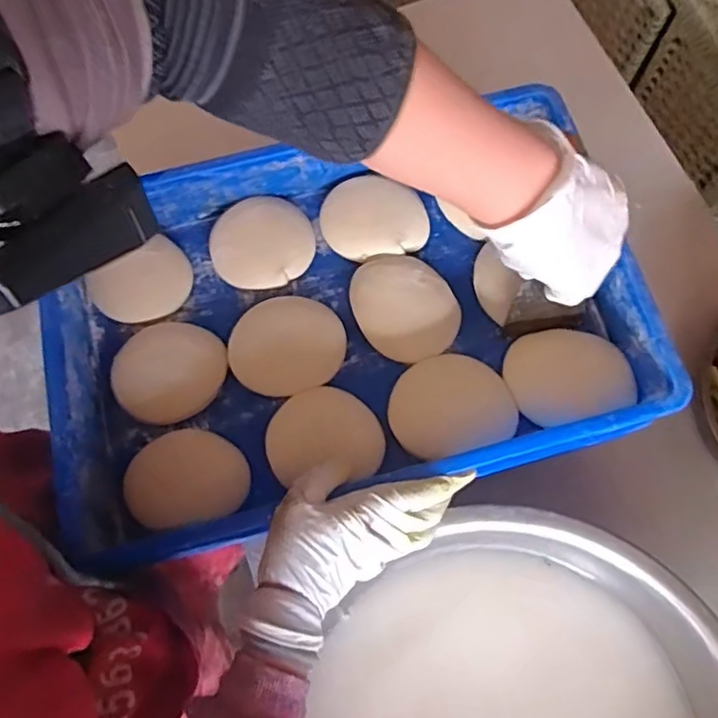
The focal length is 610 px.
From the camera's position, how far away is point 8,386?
57.25 inches

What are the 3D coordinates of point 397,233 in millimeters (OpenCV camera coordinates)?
(35, -113, 543)

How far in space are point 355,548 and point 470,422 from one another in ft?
0.507

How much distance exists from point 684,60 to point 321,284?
33.23 inches

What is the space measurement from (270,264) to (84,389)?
18.6cm

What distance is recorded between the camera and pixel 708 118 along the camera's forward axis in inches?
38.41

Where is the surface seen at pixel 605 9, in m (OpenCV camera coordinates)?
(0.462, -0.654, 1.134)

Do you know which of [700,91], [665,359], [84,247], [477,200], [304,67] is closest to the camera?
[84,247]

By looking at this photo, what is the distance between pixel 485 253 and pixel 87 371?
14.17 inches

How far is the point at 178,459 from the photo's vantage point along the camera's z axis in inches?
19.37

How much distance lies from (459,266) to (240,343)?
0.687 ft

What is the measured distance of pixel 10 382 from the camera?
1.468 metres

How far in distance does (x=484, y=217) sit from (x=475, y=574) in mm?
341

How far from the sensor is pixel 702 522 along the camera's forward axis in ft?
1.953

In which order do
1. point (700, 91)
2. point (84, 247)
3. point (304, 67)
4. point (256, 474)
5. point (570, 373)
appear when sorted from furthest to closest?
point (700, 91) → point (570, 373) → point (256, 474) → point (304, 67) → point (84, 247)

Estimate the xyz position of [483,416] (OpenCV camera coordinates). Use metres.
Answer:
(0.103, 0.047, 0.499)

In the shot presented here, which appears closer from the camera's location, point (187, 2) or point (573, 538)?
point (187, 2)

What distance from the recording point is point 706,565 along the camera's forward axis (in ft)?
1.860

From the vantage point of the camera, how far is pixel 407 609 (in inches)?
21.18

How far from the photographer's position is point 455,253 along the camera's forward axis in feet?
1.829

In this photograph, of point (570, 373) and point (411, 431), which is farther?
point (570, 373)

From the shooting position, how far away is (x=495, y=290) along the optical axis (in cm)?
53.3

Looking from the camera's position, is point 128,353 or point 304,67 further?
point 128,353
